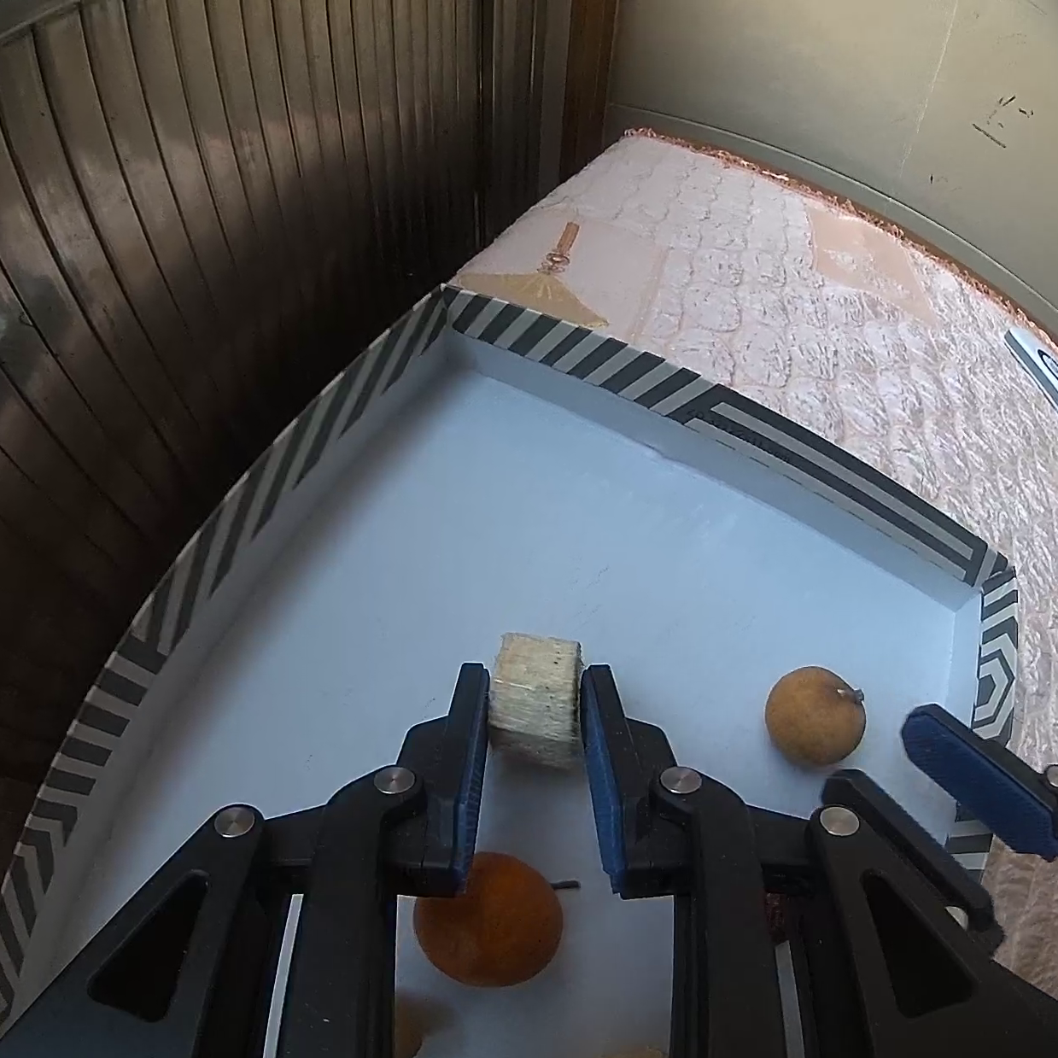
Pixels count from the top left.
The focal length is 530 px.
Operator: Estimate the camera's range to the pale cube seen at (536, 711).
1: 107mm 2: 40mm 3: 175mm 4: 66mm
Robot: 1
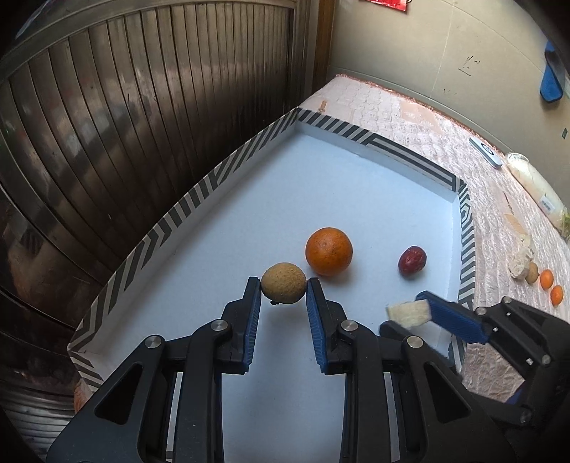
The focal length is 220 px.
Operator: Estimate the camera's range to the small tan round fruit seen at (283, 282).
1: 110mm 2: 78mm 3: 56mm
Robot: 1
